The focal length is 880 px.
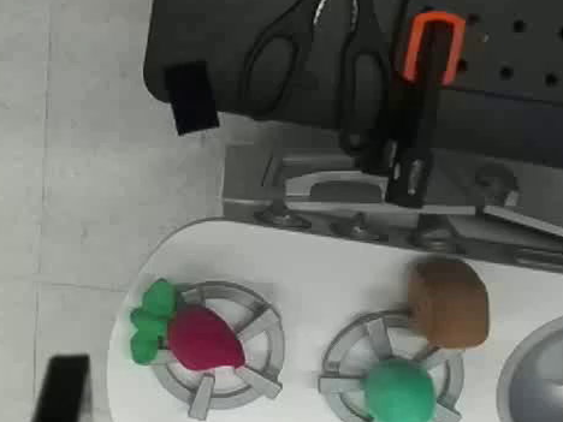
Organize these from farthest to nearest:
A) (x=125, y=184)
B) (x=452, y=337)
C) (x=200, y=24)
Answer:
(x=125, y=184)
(x=452, y=337)
(x=200, y=24)

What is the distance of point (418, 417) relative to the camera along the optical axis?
84.9 centimetres

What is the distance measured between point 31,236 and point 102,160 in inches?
6.53

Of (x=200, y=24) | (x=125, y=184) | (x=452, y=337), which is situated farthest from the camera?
(x=125, y=184)

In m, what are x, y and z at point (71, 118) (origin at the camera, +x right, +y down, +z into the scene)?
(-0.305, -0.134, 1.270)

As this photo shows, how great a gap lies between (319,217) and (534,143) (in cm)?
36.8

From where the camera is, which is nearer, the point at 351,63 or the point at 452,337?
the point at 351,63

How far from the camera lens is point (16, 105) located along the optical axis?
126.2cm

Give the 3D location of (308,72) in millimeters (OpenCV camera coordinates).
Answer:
(15, -84, 559)

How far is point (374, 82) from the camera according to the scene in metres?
0.56

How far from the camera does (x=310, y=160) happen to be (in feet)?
3.48

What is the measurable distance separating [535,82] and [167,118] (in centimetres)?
79.1

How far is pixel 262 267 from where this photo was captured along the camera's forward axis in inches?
34.20

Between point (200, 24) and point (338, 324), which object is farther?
point (338, 324)

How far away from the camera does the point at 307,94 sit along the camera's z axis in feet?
1.85

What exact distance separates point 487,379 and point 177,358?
0.31m

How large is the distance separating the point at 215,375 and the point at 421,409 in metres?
0.21

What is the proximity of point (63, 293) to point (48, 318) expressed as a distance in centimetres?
4.8

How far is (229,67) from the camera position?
1.826ft

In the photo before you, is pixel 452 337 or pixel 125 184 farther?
pixel 125 184

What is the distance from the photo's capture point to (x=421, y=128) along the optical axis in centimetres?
54.2

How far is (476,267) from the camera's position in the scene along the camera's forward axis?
87.4 centimetres

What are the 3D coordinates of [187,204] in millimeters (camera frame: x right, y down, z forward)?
(-141, -9, 1311)
